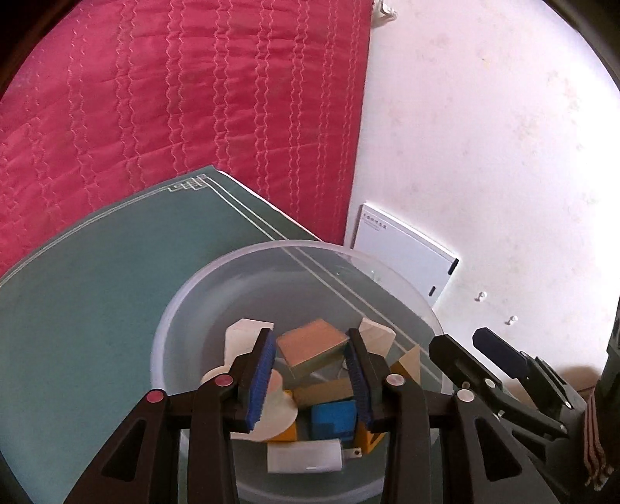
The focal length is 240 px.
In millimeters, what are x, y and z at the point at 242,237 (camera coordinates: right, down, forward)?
(-88, -43, 295)

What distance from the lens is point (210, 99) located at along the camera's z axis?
0.364 m

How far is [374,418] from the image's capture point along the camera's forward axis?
0.204 ft

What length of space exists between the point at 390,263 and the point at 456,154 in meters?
0.482

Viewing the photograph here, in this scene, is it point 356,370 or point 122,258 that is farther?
point 122,258

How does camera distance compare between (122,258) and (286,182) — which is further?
(286,182)

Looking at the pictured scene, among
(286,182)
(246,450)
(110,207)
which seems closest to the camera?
(246,450)

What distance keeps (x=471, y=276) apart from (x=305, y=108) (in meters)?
0.710

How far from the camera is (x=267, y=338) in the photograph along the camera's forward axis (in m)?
0.108

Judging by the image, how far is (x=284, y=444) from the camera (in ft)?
0.360

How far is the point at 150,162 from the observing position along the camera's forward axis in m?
0.360

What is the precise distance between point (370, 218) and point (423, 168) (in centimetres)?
29.4

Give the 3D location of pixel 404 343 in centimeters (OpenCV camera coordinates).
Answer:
(8.8, 6.7, 20.4)

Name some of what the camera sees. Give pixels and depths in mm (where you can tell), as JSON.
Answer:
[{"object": "blue block", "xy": [333, 421], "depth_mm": 128}, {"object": "clear plastic bowl", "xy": [194, 306]}, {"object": "red quilted bed cover", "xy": [174, 97], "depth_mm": 311}, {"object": "green mat", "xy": [78, 291]}, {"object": "brown cuboid", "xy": [310, 343], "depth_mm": 111}]

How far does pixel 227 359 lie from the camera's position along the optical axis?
15.4cm

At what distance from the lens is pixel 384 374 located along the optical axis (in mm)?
81

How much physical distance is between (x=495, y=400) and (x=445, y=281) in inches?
29.65

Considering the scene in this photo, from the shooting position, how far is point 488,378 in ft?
0.275
